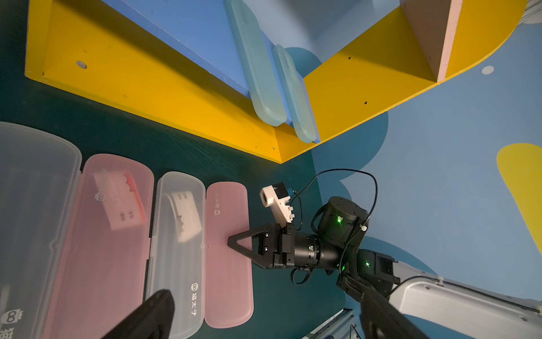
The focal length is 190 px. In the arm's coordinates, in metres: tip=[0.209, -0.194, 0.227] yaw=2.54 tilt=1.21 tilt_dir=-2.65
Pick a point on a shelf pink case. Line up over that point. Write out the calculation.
Shelf pink case: pixel (228, 267)
Spot straight below the gripper: (124, 297)
Error right in the picture ~ 0.140 m
Error up in the picture ~ 0.042 m
Picture right, in the arm's axes = (cos(yaw), sin(yaw)) = (cos(2.54), sin(2.54)) = (-0.824, 0.566)
Picture up, in the arm's axes = (-sin(yaw), cos(yaw)) = (-0.566, -0.824)
Move = error right * picture right + error up * picture up = 0.140 * (-0.824, 0.566) + 0.042 * (-0.566, -0.824) = (-0.139, 0.045) m
Goal = tip + move = (0.209, -0.194) + (-0.139, 0.045) = (0.070, -0.149) m
Distance to move = sqrt((-0.139)**2 + 0.045**2) = 0.146 m
Lined up already (within 0.02 m)? 0.146 >= 0.02, so no
